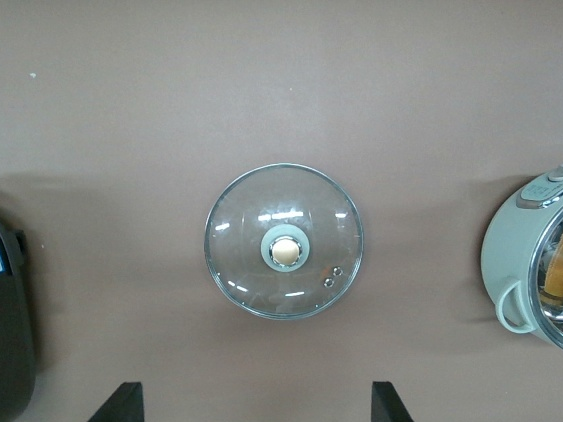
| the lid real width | 237mm |
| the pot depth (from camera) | 489mm |
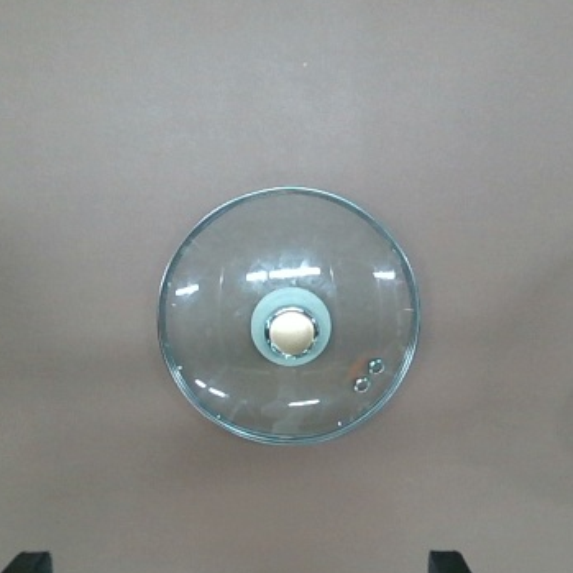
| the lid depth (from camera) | 529mm |
